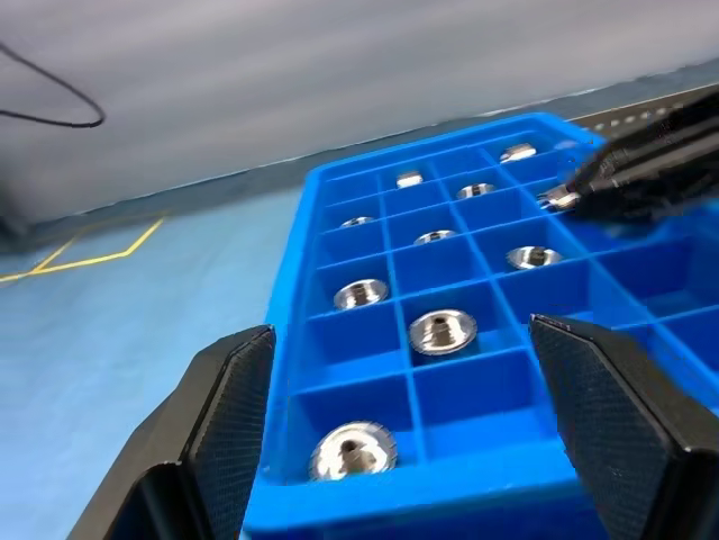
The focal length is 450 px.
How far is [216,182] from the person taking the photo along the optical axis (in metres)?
0.690

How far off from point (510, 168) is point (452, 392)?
0.747ft

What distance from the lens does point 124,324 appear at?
1.234 ft

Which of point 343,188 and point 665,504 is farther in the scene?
point 343,188

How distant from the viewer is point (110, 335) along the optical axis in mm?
364

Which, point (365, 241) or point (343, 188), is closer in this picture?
point (365, 241)

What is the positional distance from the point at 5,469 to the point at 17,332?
0.203 meters

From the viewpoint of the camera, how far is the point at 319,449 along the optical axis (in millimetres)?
172

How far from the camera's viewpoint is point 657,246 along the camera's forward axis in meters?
0.211

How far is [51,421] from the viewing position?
287 mm

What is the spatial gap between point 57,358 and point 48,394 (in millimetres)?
49

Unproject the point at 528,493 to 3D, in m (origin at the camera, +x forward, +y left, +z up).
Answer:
(0.115, -0.044, -0.058)

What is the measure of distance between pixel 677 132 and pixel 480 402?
0.143 metres

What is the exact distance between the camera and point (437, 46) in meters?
0.610

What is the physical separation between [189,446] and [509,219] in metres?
0.285

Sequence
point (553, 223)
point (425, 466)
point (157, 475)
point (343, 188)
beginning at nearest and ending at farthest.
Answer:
point (157, 475) → point (425, 466) → point (553, 223) → point (343, 188)

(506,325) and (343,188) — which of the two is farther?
(343,188)

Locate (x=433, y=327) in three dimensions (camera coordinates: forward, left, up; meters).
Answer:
(0.227, -0.037, -0.028)

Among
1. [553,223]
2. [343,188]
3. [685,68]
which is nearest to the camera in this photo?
[553,223]

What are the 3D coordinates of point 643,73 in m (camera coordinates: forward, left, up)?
(0.620, -0.397, 0.281)

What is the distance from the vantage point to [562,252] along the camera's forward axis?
0.247 m

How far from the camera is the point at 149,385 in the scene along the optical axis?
0.967ft

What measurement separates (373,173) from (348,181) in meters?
0.023
